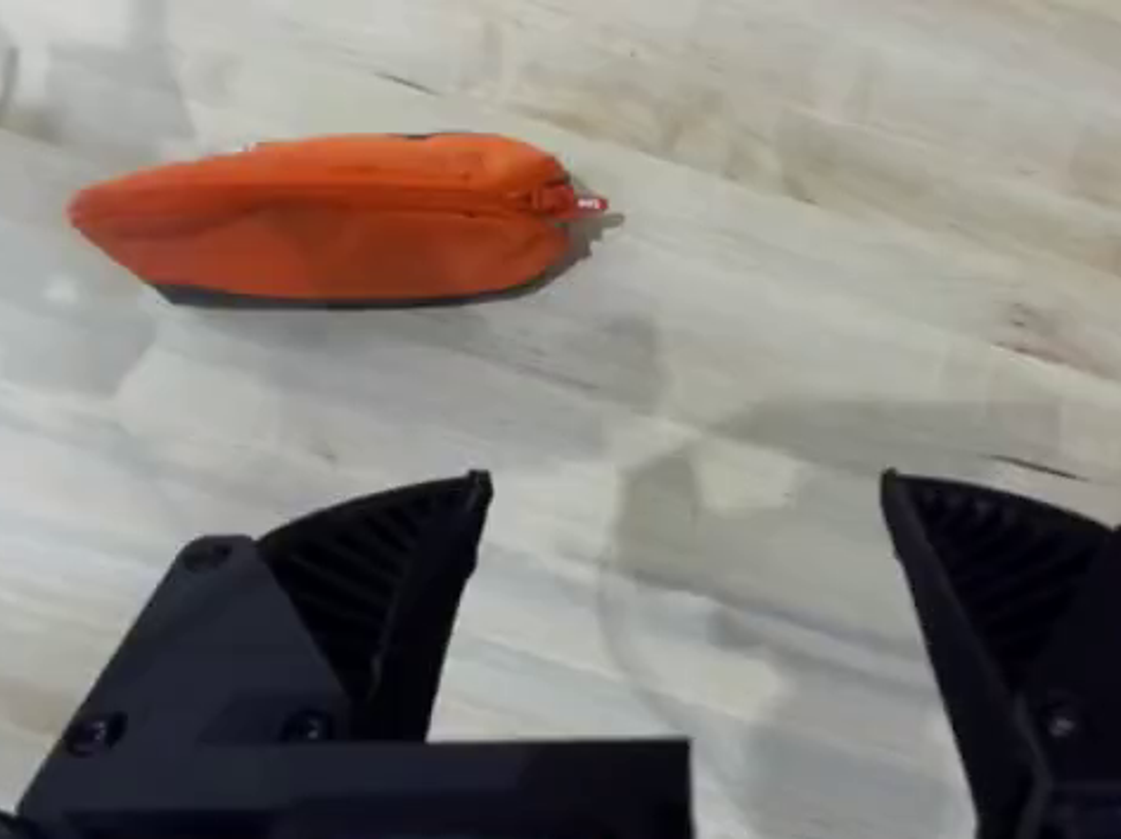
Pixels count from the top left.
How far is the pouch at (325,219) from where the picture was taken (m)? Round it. About 0.40 meters.
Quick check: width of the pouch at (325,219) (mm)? About 84 millimeters.
